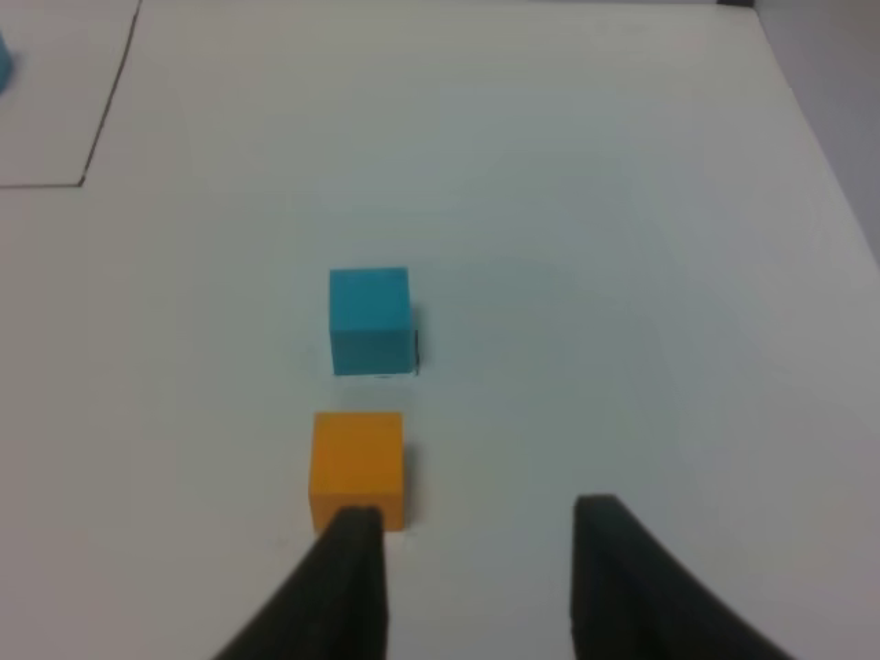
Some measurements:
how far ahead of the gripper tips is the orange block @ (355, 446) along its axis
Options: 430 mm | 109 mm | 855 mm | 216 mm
216 mm
